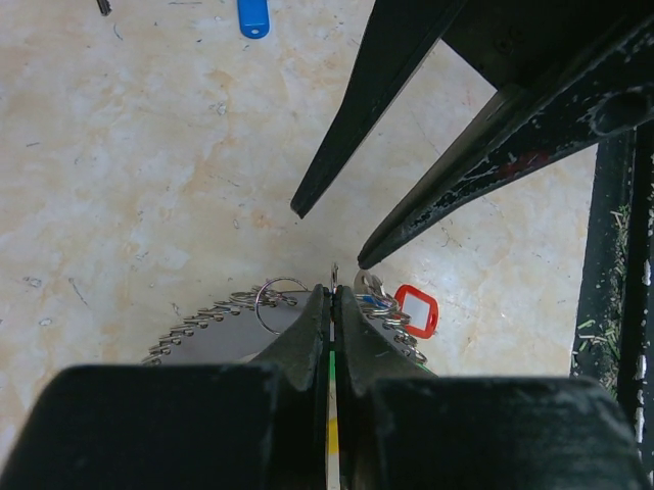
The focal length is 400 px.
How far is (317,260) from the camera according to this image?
0.797 feet

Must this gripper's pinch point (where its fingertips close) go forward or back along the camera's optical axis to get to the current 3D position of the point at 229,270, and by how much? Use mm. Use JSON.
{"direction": "forward", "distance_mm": 86}

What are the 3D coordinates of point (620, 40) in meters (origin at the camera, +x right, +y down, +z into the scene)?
(0.053, -0.038, 0.073)

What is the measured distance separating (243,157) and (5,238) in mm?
145

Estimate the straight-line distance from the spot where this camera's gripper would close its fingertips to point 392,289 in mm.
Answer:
99

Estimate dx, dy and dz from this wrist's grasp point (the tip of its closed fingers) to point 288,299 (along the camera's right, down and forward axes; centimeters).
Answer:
(-1.8, 0.2, 0.9)

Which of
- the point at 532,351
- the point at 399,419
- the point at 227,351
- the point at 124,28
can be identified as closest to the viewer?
the point at 399,419

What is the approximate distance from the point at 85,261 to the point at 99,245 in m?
0.012

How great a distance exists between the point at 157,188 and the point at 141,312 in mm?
78

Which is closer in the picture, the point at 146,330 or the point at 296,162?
the point at 146,330

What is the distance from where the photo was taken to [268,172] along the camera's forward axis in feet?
0.852

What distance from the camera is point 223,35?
29.4cm

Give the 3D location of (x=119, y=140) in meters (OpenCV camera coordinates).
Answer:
(-0.138, -0.068, 0.256)

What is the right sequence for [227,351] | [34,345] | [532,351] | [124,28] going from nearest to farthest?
[227,351] < [34,345] < [532,351] < [124,28]

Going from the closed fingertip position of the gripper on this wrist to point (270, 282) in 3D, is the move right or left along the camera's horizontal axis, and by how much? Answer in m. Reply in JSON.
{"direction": "left", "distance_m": 0.037}

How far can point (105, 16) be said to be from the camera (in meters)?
0.289

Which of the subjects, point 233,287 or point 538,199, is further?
point 538,199

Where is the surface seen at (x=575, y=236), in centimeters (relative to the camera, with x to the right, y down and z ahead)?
(16.5, -0.6, 26.7)

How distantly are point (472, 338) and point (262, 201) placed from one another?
0.153 meters

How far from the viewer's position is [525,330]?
0.793 feet

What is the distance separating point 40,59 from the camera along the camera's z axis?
27.0 centimetres

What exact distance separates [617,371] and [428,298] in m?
0.134

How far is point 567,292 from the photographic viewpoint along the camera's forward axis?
0.253m

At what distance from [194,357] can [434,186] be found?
0.126 meters

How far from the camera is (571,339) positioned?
0.243 meters

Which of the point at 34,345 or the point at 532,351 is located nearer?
the point at 34,345

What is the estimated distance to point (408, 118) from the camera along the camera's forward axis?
28.6 cm
